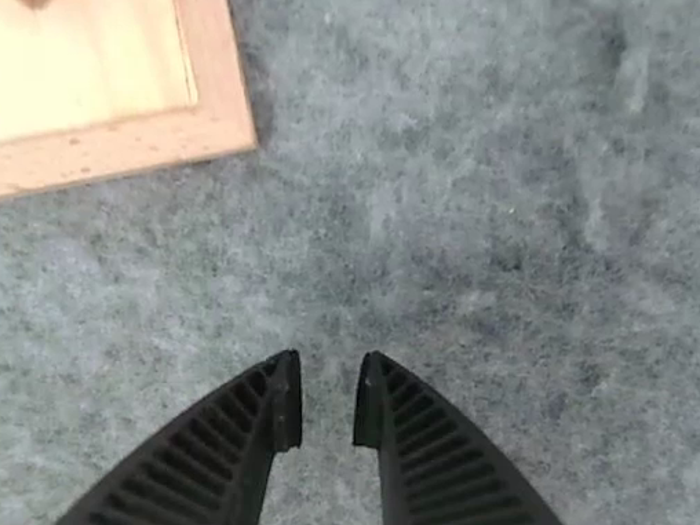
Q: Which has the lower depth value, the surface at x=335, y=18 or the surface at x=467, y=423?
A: The surface at x=467, y=423
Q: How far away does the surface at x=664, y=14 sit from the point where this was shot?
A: 148 mm
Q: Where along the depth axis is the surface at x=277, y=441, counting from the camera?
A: 116 mm
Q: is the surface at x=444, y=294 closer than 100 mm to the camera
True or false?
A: False
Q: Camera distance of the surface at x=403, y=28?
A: 142 mm
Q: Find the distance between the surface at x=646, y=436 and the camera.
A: 156 mm
